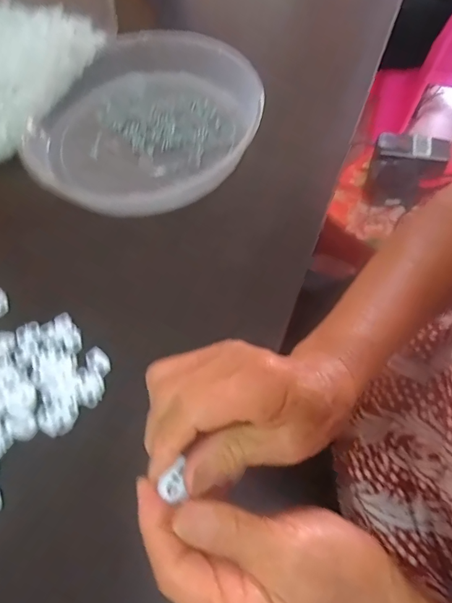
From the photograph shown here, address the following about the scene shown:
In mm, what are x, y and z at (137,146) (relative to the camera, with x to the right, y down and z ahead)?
(-92, -161, 421)

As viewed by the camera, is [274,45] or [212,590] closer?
[212,590]

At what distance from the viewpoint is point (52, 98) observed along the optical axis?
1.473 feet

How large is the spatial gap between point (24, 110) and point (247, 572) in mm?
465

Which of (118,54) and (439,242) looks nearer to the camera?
(439,242)

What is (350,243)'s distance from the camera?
2.417ft

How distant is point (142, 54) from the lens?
44.8cm

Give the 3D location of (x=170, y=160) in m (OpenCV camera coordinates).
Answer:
(-0.055, -0.141, 0.406)

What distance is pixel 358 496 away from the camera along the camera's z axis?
338 millimetres

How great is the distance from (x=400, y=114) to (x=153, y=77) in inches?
32.74

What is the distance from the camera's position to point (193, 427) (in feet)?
0.642

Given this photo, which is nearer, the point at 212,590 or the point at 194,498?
the point at 212,590

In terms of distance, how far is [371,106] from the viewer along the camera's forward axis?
105.1 cm

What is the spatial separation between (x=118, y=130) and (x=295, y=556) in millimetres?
415

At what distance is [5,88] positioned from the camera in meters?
0.440

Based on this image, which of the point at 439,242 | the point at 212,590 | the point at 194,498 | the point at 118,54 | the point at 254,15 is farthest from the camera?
the point at 254,15

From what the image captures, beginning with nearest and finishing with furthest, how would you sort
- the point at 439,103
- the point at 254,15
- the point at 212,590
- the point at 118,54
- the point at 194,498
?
the point at 212,590 < the point at 194,498 < the point at 118,54 < the point at 254,15 < the point at 439,103

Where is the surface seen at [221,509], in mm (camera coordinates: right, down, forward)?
(-2, 105, 208)

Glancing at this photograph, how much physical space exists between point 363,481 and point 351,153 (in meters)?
0.655

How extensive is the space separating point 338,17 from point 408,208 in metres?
0.342

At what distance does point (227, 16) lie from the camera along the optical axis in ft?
2.001

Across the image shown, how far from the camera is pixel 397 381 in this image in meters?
0.341

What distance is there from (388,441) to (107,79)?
18.11 inches
